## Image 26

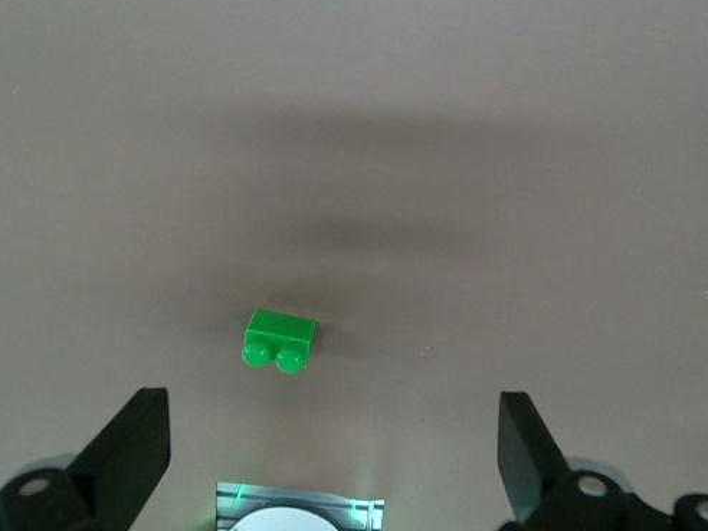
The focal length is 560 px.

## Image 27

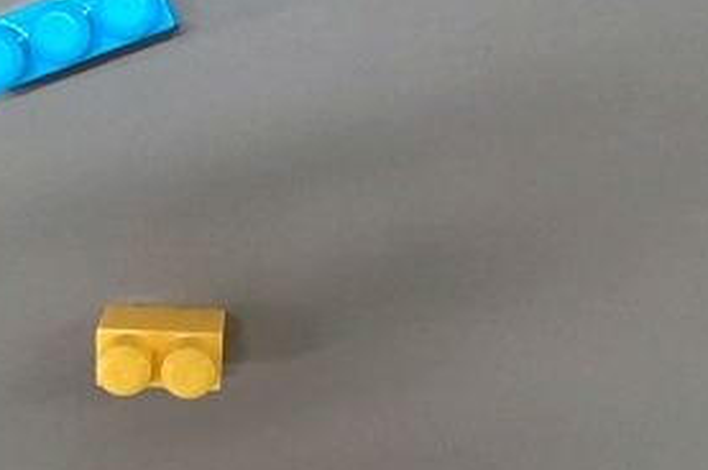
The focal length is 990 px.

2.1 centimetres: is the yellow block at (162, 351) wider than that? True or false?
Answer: true
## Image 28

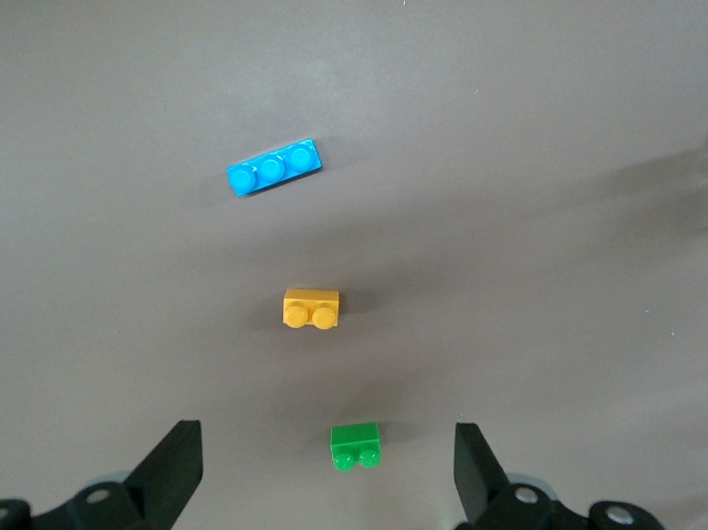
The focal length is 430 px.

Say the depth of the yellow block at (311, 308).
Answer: 48.5 centimetres
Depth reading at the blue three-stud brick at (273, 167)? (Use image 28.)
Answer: 42.9 centimetres
